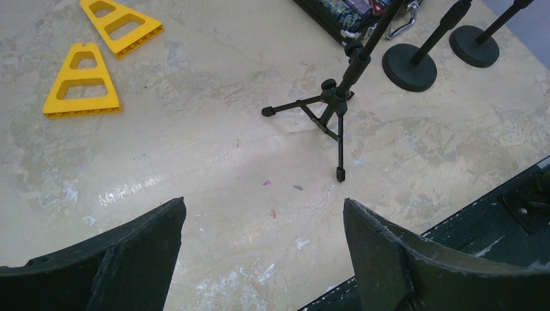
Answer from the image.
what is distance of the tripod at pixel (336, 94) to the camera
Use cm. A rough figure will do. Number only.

37

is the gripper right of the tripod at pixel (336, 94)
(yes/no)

no

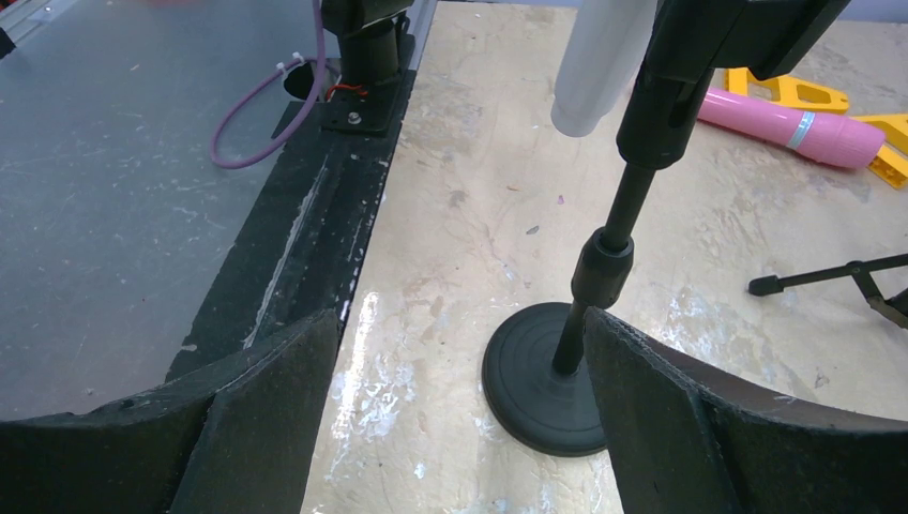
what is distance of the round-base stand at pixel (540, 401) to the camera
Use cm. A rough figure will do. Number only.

30

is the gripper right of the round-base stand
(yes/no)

no

